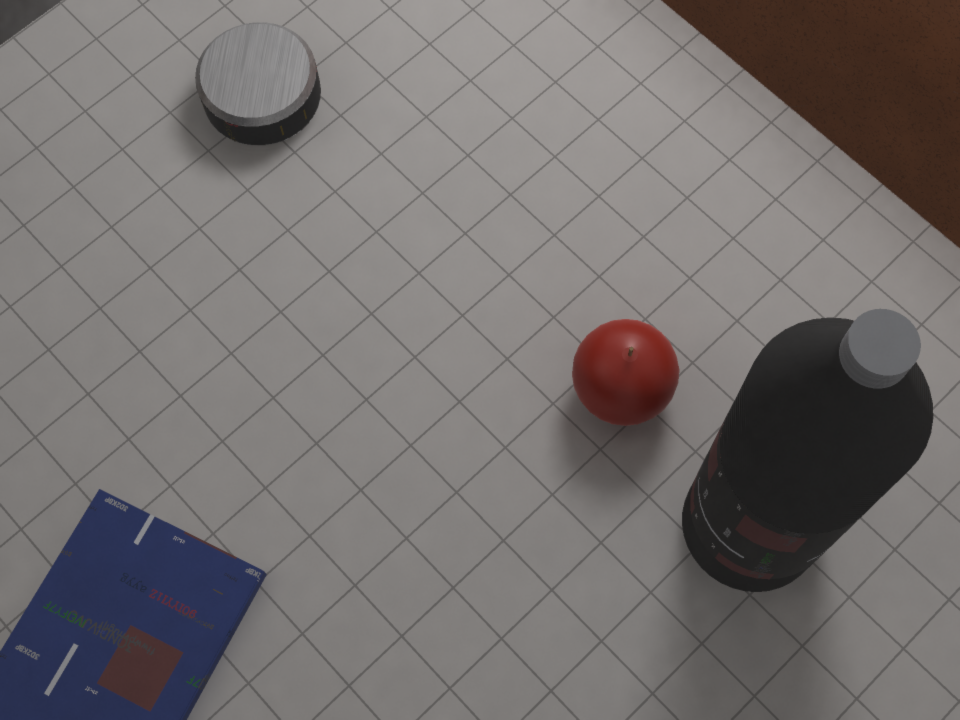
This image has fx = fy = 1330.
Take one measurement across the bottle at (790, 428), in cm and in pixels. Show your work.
Real size ≈ 8.8 cm
Endpoints: (744, 382), (869, 508)
Apparent size = √((869 - 744)² + (508 - 382)²) = 177 px
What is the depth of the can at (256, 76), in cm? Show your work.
Real size ≈ 8.8 cm
Endpoints: (239, 25), (278, 142)
Apparent size = √((278 - 239)² + (142 - 25)²) = 123 px
Distance from the camera = focal length · real size / apparent size = 1330 · 8.8 / 123 = 95.2 cm
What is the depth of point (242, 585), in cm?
82.1
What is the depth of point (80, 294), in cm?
90.5
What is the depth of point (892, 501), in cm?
84.6
